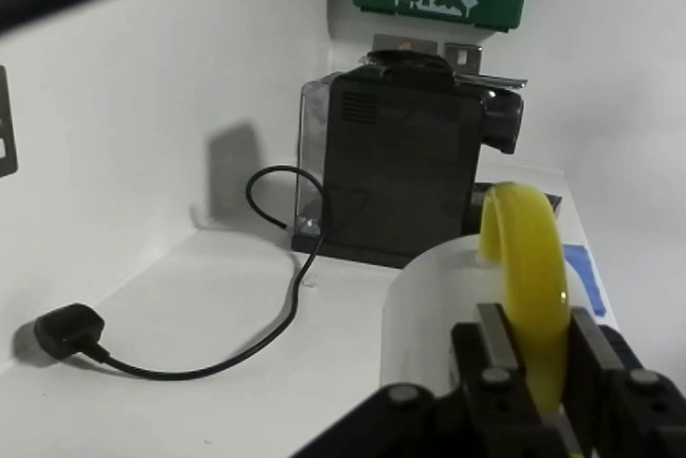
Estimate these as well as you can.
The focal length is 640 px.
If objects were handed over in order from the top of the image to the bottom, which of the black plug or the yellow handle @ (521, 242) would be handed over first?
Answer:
the yellow handle
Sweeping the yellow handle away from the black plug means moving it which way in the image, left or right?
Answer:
right
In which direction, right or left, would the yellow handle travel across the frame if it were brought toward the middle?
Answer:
left
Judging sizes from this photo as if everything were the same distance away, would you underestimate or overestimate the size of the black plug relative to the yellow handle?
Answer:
underestimate
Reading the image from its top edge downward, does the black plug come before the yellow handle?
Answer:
no
